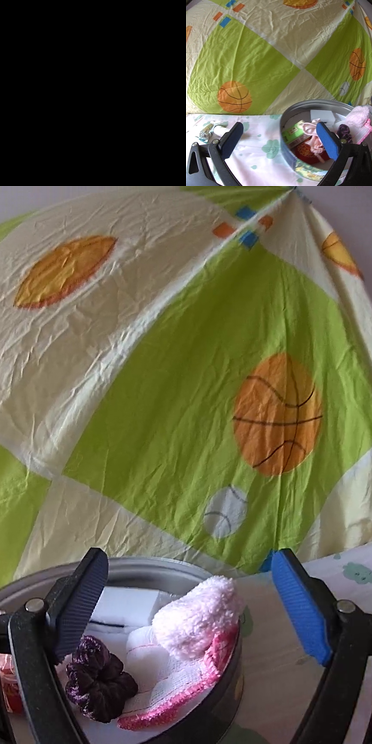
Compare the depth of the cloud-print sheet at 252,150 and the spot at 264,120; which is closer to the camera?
Looks like the cloud-print sheet at 252,150.

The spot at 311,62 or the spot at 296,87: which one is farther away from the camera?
The spot at 296,87, by depth.

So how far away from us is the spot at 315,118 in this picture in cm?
Its depth is about 25.6 cm.

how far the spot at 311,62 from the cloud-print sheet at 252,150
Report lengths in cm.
approx 31.7 cm

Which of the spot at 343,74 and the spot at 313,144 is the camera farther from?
That would be the spot at 343,74.

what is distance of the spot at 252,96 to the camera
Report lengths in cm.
29.9 cm from the camera.

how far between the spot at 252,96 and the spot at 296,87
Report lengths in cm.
That's roughly 16.0 cm.

